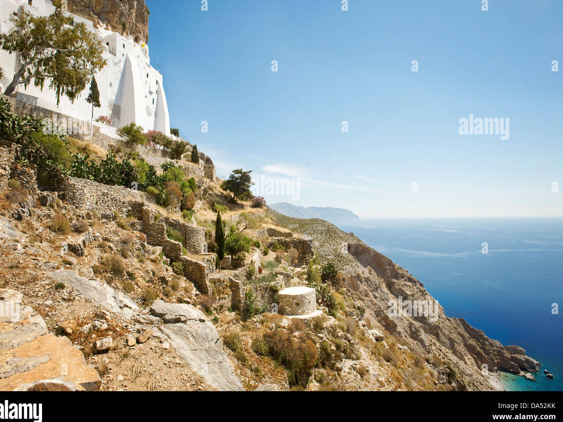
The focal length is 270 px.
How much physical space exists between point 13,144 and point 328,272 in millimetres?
20016

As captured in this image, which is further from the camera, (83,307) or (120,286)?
(120,286)

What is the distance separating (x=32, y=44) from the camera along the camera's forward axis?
49.7 ft

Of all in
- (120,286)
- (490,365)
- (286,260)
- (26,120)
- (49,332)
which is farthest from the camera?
(490,365)

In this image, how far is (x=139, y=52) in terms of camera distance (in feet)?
117

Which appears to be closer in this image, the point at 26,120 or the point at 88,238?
the point at 88,238

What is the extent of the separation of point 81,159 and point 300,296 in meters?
13.1

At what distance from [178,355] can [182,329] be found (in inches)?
49.1

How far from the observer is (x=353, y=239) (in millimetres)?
36915

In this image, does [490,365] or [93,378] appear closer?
[93,378]

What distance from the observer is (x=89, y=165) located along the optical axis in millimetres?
13752

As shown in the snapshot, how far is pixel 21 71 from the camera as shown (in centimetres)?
1490

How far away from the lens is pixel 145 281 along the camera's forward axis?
31.9 ft

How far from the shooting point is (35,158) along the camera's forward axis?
434 inches

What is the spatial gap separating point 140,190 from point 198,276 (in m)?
7.15

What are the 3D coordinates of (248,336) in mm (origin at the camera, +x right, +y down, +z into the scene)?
(-1298, 4897, 10613)

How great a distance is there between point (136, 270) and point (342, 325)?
10492 mm

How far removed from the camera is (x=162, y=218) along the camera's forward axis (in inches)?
533

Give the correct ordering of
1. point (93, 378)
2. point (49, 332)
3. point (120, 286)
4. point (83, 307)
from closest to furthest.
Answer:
point (93, 378) → point (49, 332) → point (83, 307) → point (120, 286)

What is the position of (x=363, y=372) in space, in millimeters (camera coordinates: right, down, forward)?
(3498, 6883, 11720)

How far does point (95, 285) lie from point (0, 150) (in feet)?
24.3

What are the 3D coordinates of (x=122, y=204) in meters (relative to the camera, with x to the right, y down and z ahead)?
(-7.56, -0.32, 12.74)

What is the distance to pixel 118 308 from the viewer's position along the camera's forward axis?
269 inches
